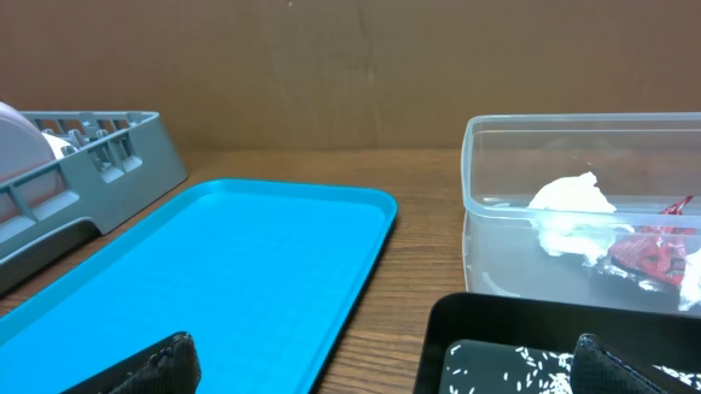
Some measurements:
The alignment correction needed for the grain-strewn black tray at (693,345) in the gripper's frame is 20 cm right and 12 cm down.
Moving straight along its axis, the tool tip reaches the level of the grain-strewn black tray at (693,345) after 13 cm.
